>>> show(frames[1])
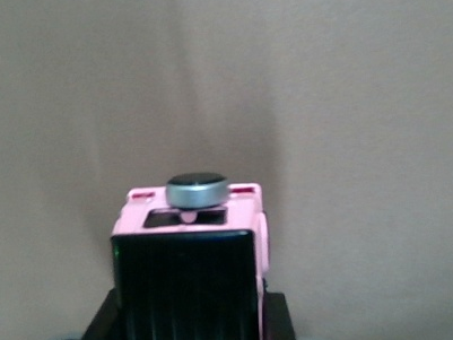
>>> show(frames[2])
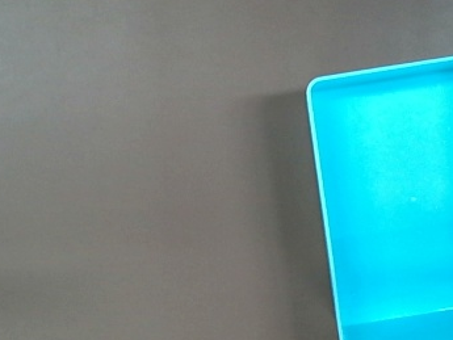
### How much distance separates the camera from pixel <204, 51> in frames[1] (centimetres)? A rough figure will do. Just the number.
17

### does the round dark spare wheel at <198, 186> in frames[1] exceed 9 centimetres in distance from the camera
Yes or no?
yes

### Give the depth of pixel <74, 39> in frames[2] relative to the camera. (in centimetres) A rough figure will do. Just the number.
61

